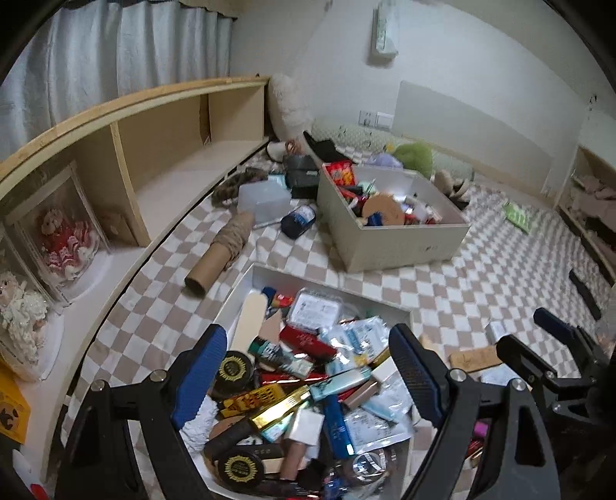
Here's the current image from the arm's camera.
Query: How far is the spot at [262, 87] from me, looking through this camera? (in inches) Roughly is fine. Answer in a sentence.
Result: The spot at [262, 87] appears at a camera distance of 28 inches.
Query: distance from camera to the spot at [330, 61]? (in inches) Roughly is fine. Answer in a sentence.
Result: The distance from the camera to the spot at [330, 61] is 33 inches.
Query: Which one is more distant from the lens: the spot at [143, 322] or the spot at [474, 193]? Answer in a sentence.
Result: For the spot at [143, 322] versus the spot at [474, 193], the deeper object is the spot at [474, 193].
